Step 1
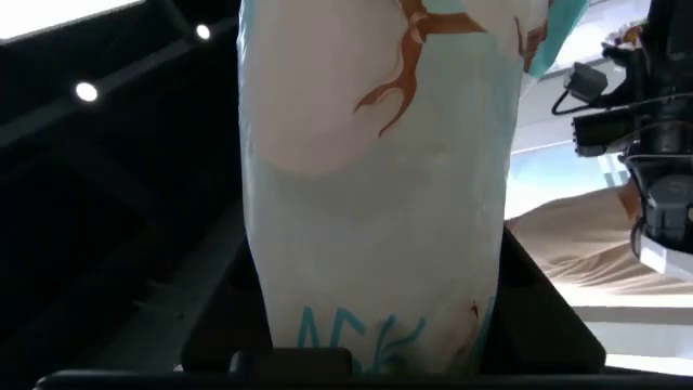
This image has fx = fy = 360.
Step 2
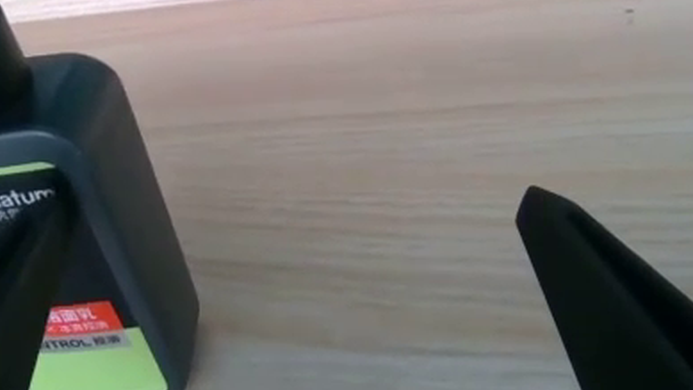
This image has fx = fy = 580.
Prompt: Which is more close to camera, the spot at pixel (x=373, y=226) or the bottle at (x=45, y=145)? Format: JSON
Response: {"value": "bottle at (x=45, y=145)"}

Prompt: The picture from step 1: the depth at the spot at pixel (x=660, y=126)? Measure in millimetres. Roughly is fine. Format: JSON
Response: {"value_mm": 446}

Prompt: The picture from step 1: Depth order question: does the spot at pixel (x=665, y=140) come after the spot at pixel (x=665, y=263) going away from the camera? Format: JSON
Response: {"value": false}

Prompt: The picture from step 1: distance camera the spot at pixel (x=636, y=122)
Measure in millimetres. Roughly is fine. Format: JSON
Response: {"value_mm": 462}

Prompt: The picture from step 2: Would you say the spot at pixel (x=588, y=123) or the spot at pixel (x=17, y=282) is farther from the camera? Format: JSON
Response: {"value": "spot at pixel (x=588, y=123)"}

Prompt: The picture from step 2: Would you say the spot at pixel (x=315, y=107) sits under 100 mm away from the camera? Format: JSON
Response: {"value": false}

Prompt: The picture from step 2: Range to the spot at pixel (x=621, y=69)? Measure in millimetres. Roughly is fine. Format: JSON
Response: {"value_mm": 289}

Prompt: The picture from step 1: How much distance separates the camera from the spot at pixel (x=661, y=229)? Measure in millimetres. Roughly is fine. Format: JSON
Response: {"value_mm": 531}

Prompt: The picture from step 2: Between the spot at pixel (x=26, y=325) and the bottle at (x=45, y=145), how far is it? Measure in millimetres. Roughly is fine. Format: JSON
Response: {"value_mm": 40}

